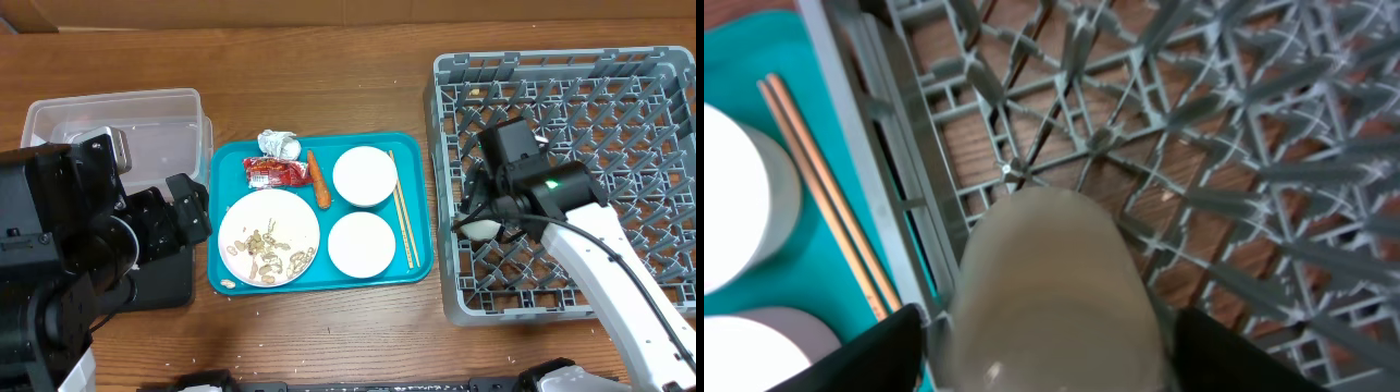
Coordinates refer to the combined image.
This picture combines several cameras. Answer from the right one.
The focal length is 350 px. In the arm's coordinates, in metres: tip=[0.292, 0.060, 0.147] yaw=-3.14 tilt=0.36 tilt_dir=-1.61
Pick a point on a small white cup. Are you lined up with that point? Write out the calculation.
Small white cup: at (1051, 293)
Spot straight below the gripper: (1047, 324)
Error right in the picture ≈ 0.001 m
Error up in the picture ≈ 0.014 m
Picture right, in the arm's axes = (cos(yaw), sin(yaw)) = (cos(-3.14), sin(-3.14)) = (-1.000, -0.002)
Picture up, in the arm's axes = (-sin(yaw), cos(yaw)) = (0.002, -1.000)
Move = error right × picture right + error up × picture up = 0.001 × (-1.000, -0.002) + 0.014 × (0.002, -1.000) = (-0.001, -0.014) m
Goal = tip + move = (0.292, 0.060) + (-0.001, -0.014) = (0.291, 0.046) m
Distance to move = √((-0.001)² + (-0.014)²) = 0.014 m
Lined up (within 0.02 m)? 0.014 < 0.02, so yes
